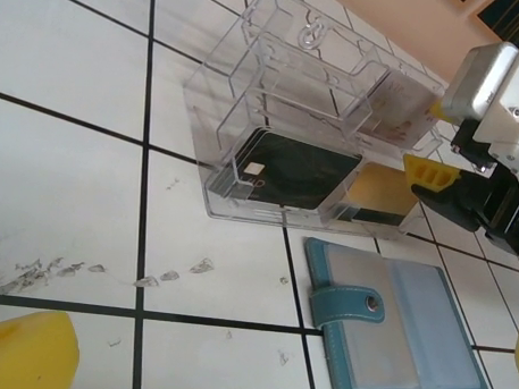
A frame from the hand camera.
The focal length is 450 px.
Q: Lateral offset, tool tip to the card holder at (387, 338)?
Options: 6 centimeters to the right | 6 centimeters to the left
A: 6 centimeters to the right
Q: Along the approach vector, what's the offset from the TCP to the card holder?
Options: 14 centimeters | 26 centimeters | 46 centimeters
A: 14 centimeters
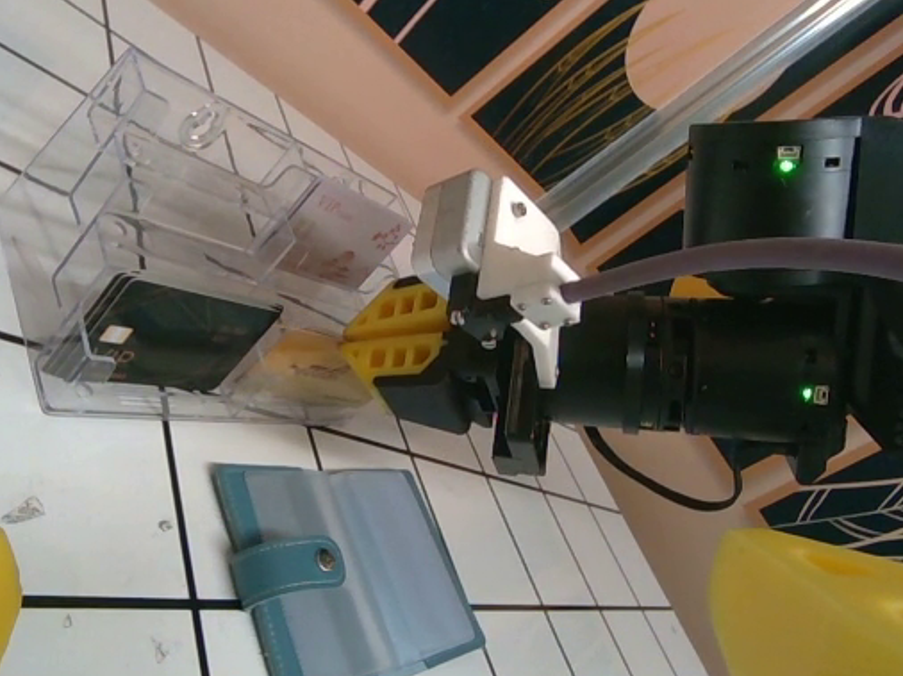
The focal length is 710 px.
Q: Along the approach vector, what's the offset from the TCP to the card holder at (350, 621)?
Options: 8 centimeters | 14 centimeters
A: 14 centimeters
